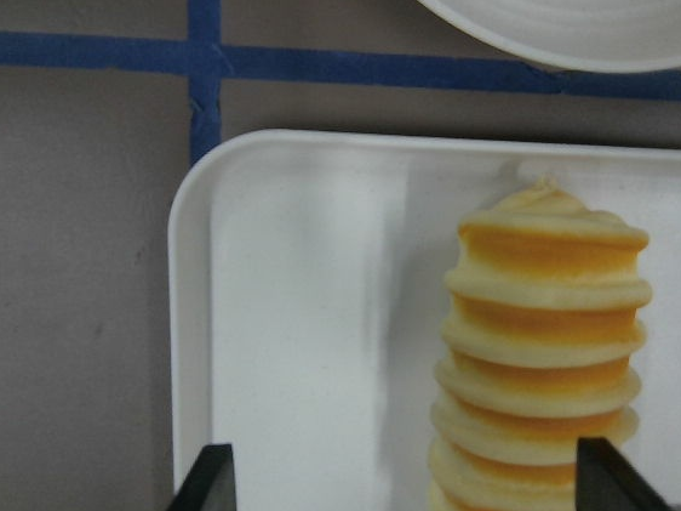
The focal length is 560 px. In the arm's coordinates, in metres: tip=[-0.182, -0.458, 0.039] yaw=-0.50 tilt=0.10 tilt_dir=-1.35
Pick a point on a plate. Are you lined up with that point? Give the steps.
Plate: pixel (313, 244)
Spot straight below the gripper: (383, 385)
Gap right in the image ≈ -0.023 m
Gap up in the image ≈ 0.053 m
Image right, in the arm's axes = (cos(yaw), sin(yaw)) = (cos(-0.50), sin(-0.50)) = (0.878, -0.479)
Image up, in the arm's axes = (-sin(yaw), cos(yaw)) = (0.479, 0.878)
Move = gap right · image right + gap up · image up = -0.023 · (0.878, -0.479) + 0.053 · (0.479, 0.878) = (0.005, 0.058) m
Target = tip + move = (-0.182, -0.458) + (0.005, 0.058) = (-0.177, -0.400) m
Length of the move = √(0.005² + 0.058²) = 0.058 m
Lined up (within 0.02 m)? 0.058 ≥ 0.02, so no
